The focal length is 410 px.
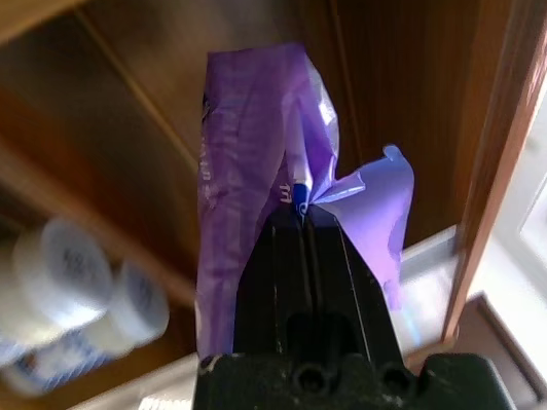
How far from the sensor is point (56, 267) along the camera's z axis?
0.195 metres

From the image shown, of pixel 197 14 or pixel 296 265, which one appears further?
pixel 197 14

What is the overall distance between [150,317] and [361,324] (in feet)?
0.653

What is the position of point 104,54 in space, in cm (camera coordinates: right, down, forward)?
(-10.1, -9.0, 23.9)

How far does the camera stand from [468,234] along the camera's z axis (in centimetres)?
20.5

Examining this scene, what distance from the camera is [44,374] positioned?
0.781ft

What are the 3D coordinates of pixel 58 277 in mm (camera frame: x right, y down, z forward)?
(-103, 35, 193)

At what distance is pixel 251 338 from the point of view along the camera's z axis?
0.068 m

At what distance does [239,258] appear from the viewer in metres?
0.109

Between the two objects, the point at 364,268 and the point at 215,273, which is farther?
the point at 215,273

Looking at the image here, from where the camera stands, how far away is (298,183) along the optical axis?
4.20 inches

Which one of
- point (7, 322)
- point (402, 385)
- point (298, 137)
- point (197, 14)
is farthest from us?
point (197, 14)

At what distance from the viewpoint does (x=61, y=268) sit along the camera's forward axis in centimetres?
19.7

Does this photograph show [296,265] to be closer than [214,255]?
Yes

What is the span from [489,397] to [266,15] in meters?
0.255

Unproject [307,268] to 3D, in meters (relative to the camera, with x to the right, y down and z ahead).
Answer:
(0.007, 0.013, 0.081)

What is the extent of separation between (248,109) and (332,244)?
2.00 inches

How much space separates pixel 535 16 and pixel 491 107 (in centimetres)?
3.7

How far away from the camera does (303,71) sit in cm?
11.3

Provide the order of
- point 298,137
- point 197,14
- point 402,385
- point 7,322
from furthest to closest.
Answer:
point 197,14 > point 7,322 > point 298,137 > point 402,385

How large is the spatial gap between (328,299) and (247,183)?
4.9 cm

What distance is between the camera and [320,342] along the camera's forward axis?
72 mm
